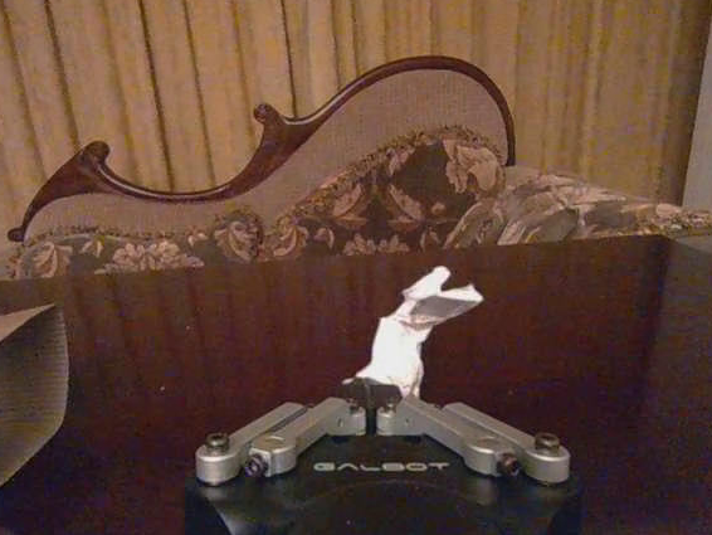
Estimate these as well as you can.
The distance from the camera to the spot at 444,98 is 155 centimetres.
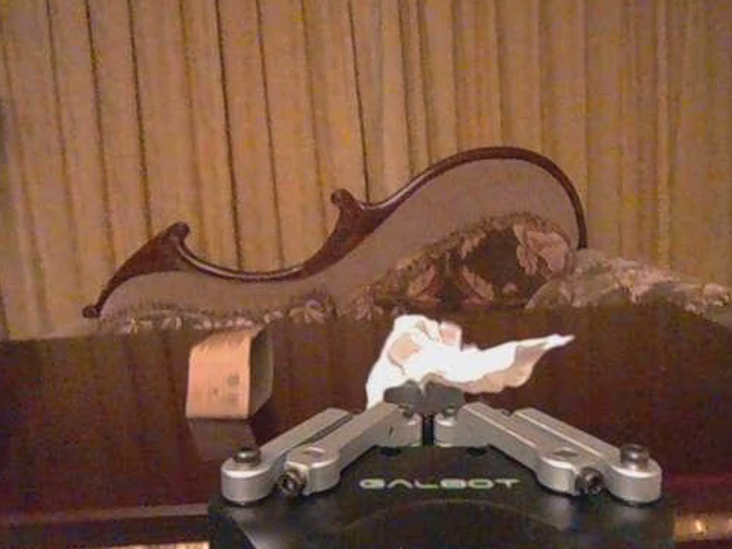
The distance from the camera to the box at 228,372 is 49 centimetres.
